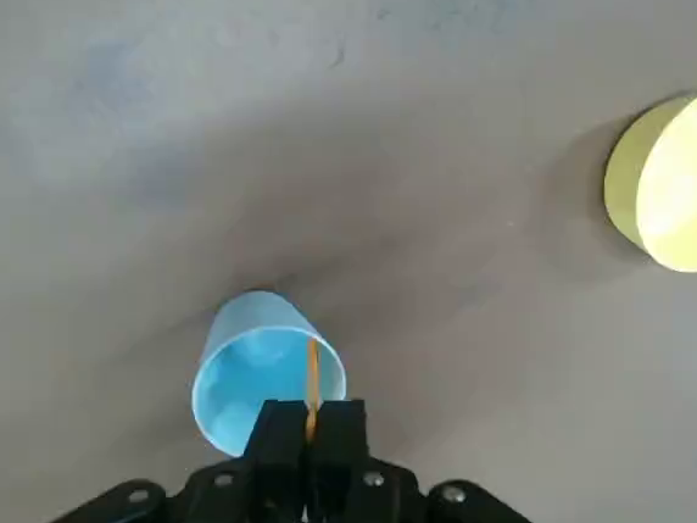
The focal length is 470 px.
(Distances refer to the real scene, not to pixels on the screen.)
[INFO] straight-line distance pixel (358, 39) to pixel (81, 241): 19.6 centimeters
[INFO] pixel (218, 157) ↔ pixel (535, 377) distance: 28.9 centimeters
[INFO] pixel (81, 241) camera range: 27.0 centimeters
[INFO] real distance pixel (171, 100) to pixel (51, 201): 8.7 centimeters
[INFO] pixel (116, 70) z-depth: 24.8 centimeters
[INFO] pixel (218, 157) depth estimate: 27.2 centimeters
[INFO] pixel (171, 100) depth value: 25.8 centimeters
